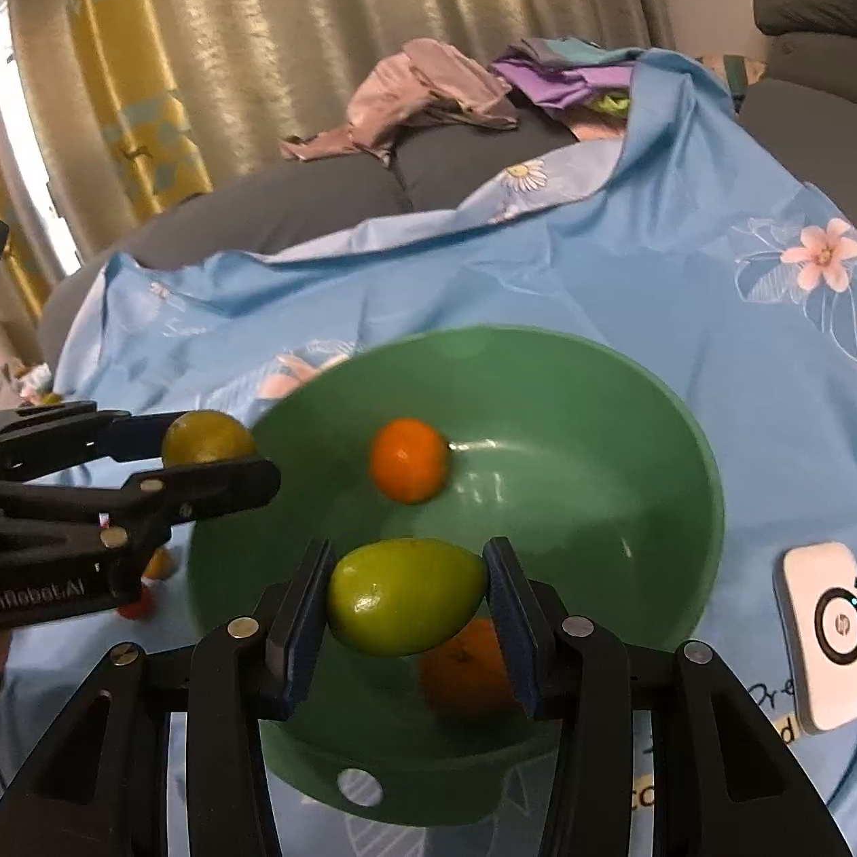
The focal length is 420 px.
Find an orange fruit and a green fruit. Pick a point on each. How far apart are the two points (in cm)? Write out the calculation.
Orange fruit: at (411, 453), depth ~ 21.6 cm
Green fruit: at (399, 597), depth ~ 9.3 cm
Difference across the image ~ 3.0 cm
Depth difference = 21.6 - 9.3 = 12.3 cm
Distance = sqrt(difference across the image**2 + depth difference**2) = sqrt(3.0**2 + 12.3**2) = 12.7 cm
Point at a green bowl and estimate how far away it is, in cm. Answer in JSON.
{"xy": [576, 456], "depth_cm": 20.8}
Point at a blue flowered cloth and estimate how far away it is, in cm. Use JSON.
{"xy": [671, 245], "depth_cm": 41.1}
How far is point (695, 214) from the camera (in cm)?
38.9
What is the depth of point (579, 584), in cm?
17.0
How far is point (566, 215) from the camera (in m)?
0.42
